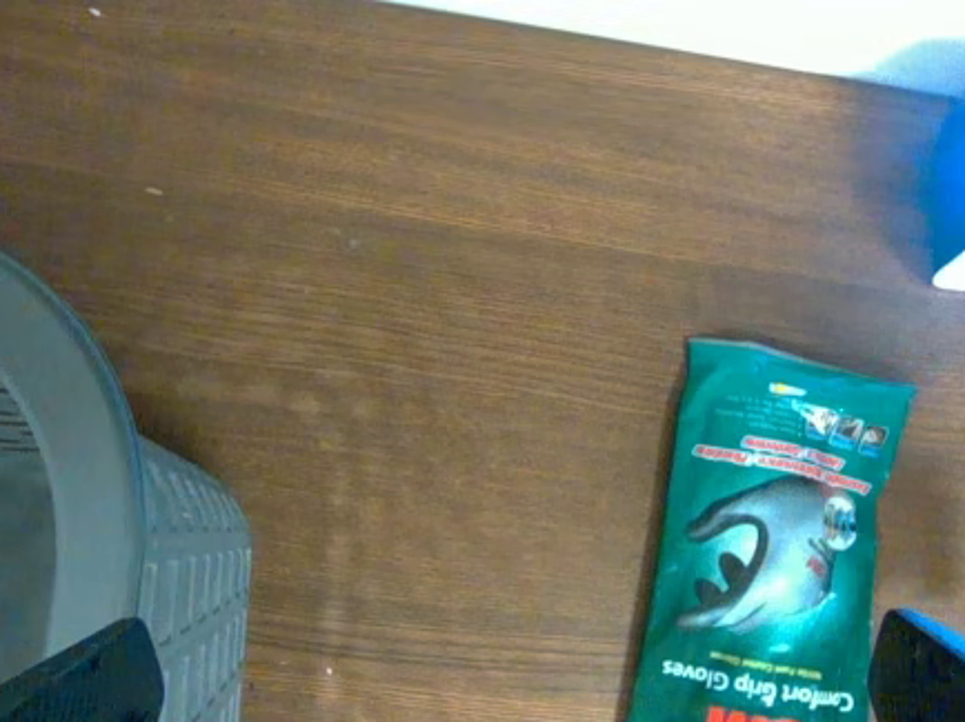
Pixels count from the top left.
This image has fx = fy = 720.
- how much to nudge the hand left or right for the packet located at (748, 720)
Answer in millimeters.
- Right 130 millimeters.
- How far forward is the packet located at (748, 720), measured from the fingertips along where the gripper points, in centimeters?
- 21.6 centimeters.
